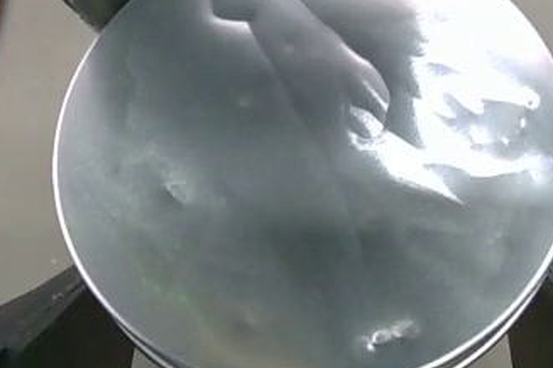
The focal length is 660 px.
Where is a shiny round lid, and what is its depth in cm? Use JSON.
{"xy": [313, 162], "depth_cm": 9.7}
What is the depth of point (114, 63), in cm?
10.8
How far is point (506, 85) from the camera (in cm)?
10.2
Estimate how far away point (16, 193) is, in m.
0.23
